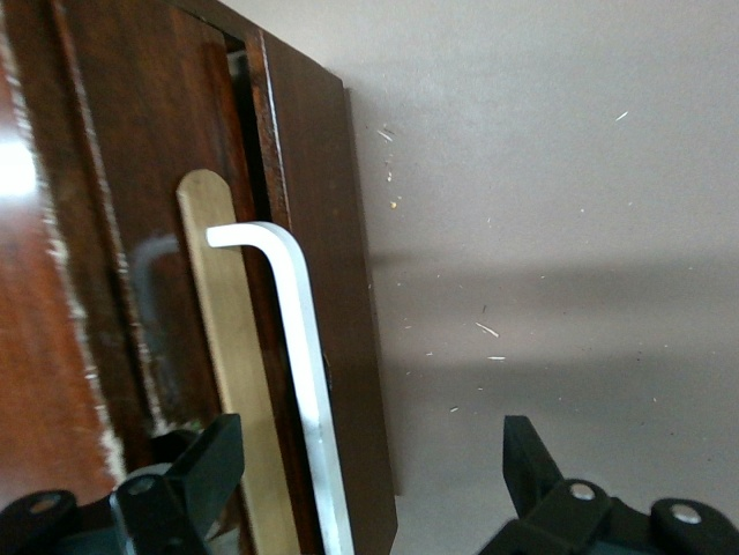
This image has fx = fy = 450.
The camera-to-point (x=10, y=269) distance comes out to 121 millimeters.
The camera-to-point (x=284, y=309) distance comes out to 167 millimeters.
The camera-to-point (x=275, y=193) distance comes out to 207 millimeters.
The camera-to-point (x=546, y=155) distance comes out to 271 millimeters.
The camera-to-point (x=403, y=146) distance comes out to 293 millimeters.
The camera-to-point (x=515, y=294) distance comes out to 295 millimeters.
